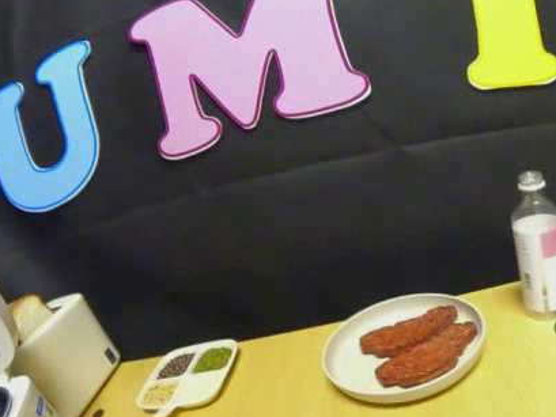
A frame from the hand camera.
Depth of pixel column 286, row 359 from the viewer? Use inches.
around 22.2 inches
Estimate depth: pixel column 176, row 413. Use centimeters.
around 53.0 centimeters
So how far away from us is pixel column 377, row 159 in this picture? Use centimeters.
around 65.7 centimeters
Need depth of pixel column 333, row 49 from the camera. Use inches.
around 24.9 inches
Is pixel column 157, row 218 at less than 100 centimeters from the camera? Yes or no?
yes
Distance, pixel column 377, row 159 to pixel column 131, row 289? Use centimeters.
around 52.3 centimeters
